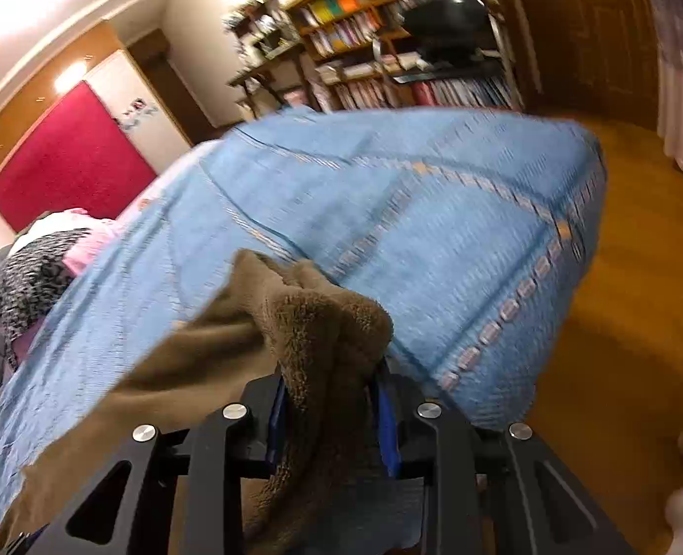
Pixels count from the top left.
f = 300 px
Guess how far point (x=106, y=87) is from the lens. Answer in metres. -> 2.16 metres.
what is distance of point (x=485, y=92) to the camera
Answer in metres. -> 1.40 metres.
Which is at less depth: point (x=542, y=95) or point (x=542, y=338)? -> Point (x=542, y=338).
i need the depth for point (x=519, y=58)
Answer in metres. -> 1.13 metres.
